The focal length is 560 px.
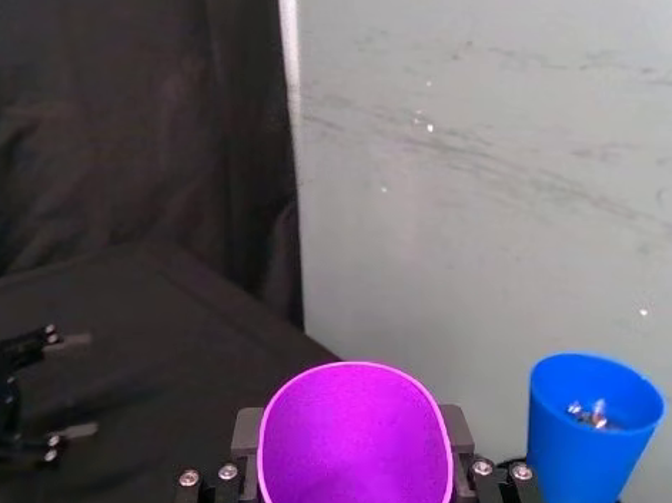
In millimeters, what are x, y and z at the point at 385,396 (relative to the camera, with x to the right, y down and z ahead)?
(14, 42, 162)

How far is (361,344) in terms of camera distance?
105.1 centimetres

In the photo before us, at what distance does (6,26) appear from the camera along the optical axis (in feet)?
2.19

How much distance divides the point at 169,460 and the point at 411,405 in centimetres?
37.6

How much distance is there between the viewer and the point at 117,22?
2.420 ft

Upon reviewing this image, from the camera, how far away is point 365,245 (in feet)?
3.14

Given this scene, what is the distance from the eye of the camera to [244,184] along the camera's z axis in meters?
0.96

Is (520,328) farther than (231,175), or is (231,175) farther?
(231,175)

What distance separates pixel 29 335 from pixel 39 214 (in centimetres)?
42.6

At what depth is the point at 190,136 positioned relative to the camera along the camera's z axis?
85.6 cm

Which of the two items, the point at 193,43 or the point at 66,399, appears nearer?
the point at 66,399

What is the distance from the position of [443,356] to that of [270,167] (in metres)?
0.43

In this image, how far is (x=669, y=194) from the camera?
0.56m

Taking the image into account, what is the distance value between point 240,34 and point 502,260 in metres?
0.52

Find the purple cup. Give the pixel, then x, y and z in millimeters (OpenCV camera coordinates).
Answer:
(351, 463), at (5, 64, 170)

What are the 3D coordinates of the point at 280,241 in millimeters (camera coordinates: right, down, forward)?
(-106, -19, 1068)

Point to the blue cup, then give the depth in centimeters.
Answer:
(587, 453), 27.5 centimeters

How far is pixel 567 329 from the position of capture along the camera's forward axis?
0.69 metres

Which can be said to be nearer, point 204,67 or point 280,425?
point 280,425
